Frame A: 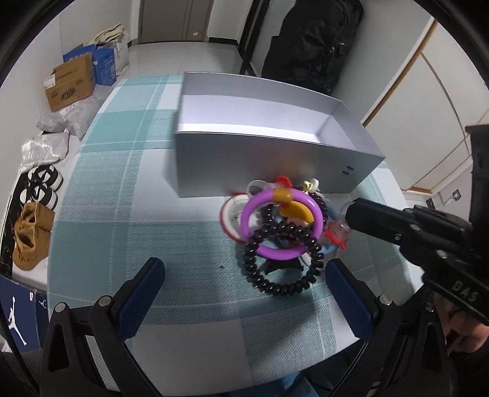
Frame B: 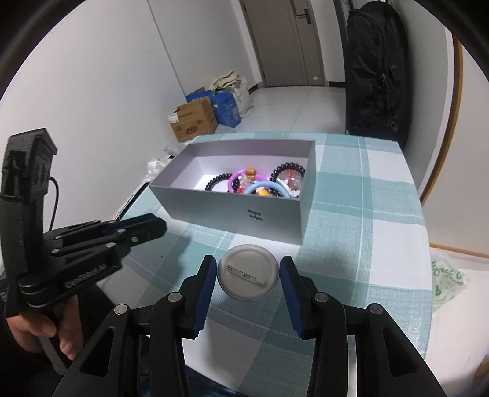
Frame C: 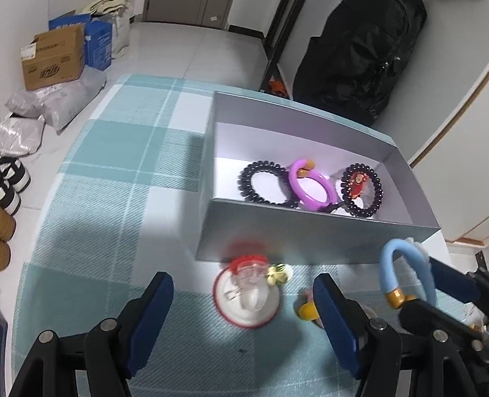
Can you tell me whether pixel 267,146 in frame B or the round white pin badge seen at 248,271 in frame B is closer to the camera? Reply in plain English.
In the comparison between pixel 267,146 in frame B and the round white pin badge seen at 248,271 in frame B, the closer to the camera is the round white pin badge seen at 248,271 in frame B.

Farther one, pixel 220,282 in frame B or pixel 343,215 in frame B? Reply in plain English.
Of pixel 220,282 in frame B and pixel 343,215 in frame B, the more distant from the viewpoint is pixel 343,215 in frame B.

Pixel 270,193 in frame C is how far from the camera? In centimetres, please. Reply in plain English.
Relative to the camera, pixel 270,193 in frame C sits at a depth of 19.1 centimeters.

